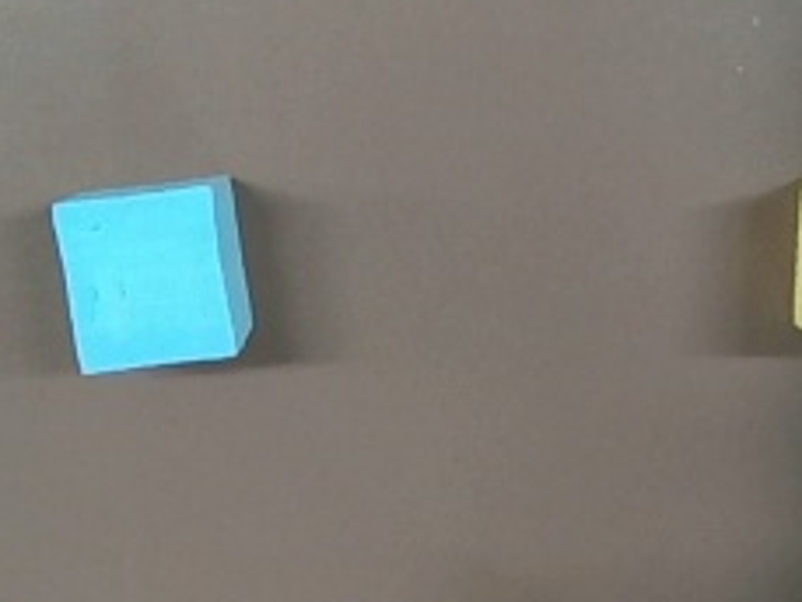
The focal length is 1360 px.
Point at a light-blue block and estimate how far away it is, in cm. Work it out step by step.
Position in the image: (148, 253)
Opposite edges: (140, 185), (167, 362)
Size in the image = sqrt((167 - 140)^2 + (362 - 185)^2) = 179 px
Real size ≈ 6.4 cm
Distance from the camera = focal length * real size / size in the image = 1360 * 6.4 / 179 = 48.6 cm
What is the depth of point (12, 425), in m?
0.56
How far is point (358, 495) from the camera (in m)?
0.57
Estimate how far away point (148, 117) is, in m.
0.53
